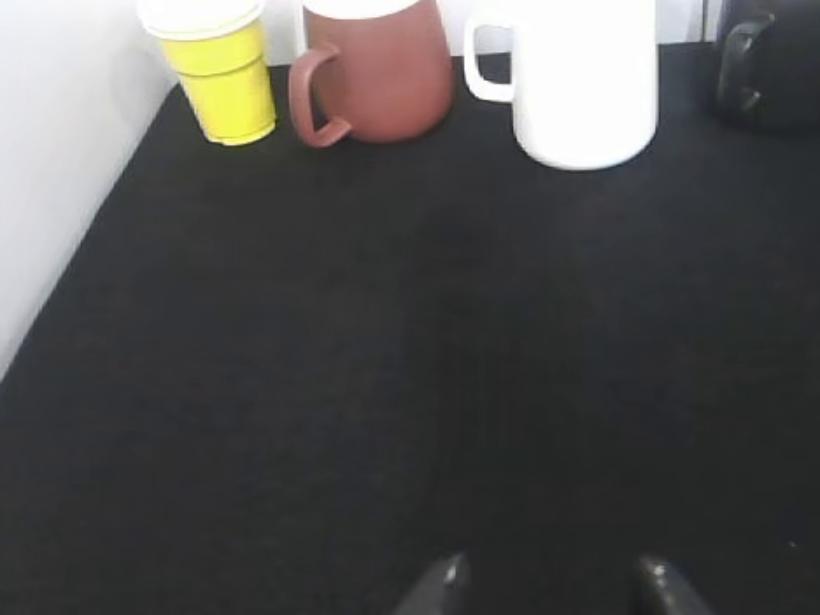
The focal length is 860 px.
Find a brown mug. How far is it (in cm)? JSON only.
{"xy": [372, 70], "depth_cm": 52.0}
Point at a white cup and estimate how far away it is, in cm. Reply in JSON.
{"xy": [580, 77], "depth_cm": 48.4}
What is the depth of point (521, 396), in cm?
38.6
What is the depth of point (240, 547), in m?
0.340
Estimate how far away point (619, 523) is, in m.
0.336
